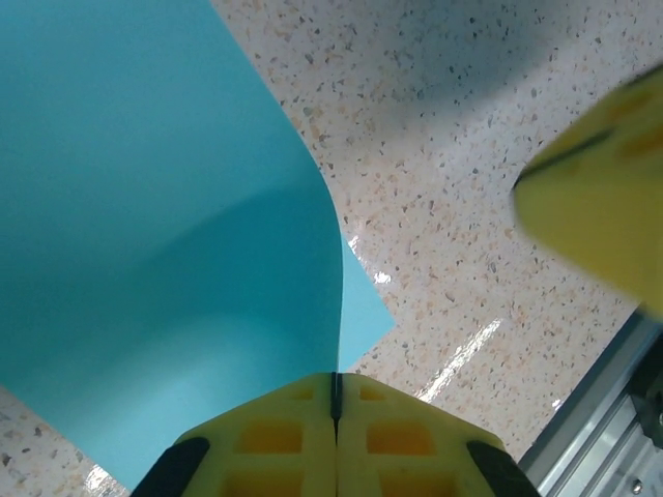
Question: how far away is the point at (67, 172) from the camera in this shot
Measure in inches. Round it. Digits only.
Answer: 4

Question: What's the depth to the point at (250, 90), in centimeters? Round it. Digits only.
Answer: 12

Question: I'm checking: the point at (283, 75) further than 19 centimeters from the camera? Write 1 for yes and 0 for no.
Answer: 0

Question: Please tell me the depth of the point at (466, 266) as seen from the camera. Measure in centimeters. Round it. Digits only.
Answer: 17

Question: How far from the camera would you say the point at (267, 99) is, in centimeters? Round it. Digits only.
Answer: 12

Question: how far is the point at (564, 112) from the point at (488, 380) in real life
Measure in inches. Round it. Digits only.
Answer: 5

